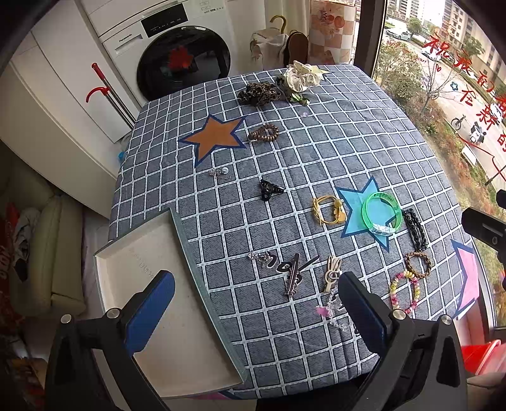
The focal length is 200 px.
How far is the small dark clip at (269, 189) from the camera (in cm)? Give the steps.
True size ≈ 3.2 cm
Edges: (265, 201), (273, 183)
Apparent size = √((273 - 265)² + (201 - 183)²) = 20 px
Depth = focal length × true size / apparent size = 200 × 3.2 / 20 = 32.0 cm
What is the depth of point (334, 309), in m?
0.246
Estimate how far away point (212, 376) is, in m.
0.224
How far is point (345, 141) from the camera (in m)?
0.354
